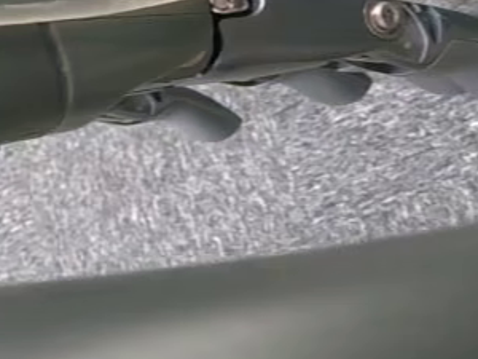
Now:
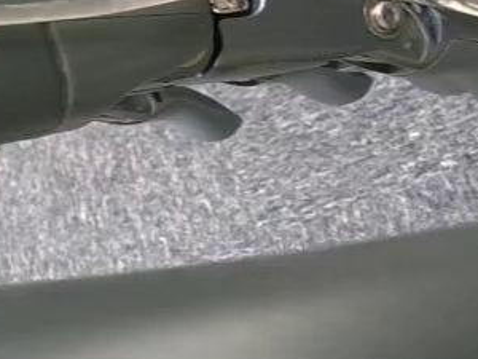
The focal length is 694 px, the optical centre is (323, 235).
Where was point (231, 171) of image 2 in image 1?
[284, 167]
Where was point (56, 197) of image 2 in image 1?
[106, 198]
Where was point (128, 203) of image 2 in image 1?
[179, 203]
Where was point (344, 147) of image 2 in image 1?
[402, 139]
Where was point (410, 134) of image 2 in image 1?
[471, 124]
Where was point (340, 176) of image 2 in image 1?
[398, 169]
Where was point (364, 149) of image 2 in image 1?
[422, 140]
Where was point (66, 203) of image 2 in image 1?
[116, 204]
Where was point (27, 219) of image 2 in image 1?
[78, 221]
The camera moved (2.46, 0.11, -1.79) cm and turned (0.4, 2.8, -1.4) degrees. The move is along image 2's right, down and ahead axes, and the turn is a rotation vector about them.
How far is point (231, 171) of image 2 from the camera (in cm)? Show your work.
Match in image 1: (284, 167)
Lens distortion: small
Corrected for the turn = (284, 167) rotated by (-0.4, -2.8, 1.4) degrees = (252, 170)
Disparity in x = 252 − 231 = 21 px
Pixels from centre = 252 − 323 = -71 px
Depth = (focal length × move right − pixels from centre × move ahead) / disparity = (694 × 2.46 − (-71) × (-1.79)) / 21 = (1707.24 − 127.09) / 21 = 1580.15 / 21 = 75.2 cm
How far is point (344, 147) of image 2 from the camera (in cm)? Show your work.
Match in image 1: (402, 139)
Lens distortion: small
Corrected for the turn = (402, 139) rotated by (-0.4, -2.8, 1.4) degrees = (370, 146)
Disparity in x = 370 − 344 = 26 px
Pixels from centre = 370 − 323 = 47 px
Depth = (focal length × move right − pixels from centre × move ahead) / disparity = (694 × 2.46 − 47 × (-1.79)) / 26 = (1707.24 − (-84.13)) / 26 = 1791.37 / 26 = 68.9 cm
